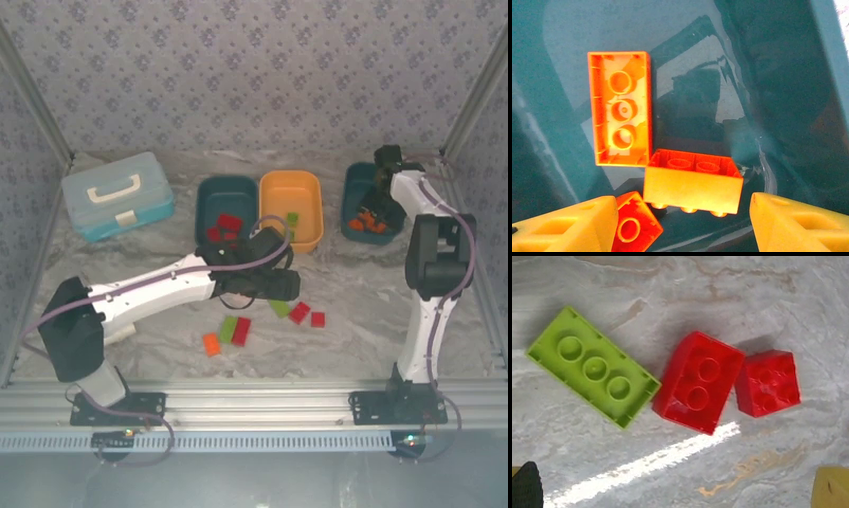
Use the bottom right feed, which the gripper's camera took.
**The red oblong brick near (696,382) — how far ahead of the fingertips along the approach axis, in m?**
~0.112 metres.

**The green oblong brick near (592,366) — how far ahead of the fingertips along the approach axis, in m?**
~0.110 metres.

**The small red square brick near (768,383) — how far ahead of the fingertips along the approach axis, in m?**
~0.126 metres.

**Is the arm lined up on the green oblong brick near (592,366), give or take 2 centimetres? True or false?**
False.

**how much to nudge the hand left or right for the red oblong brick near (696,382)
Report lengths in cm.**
Right 1.2 centimetres.

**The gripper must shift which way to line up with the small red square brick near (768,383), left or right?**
Right.

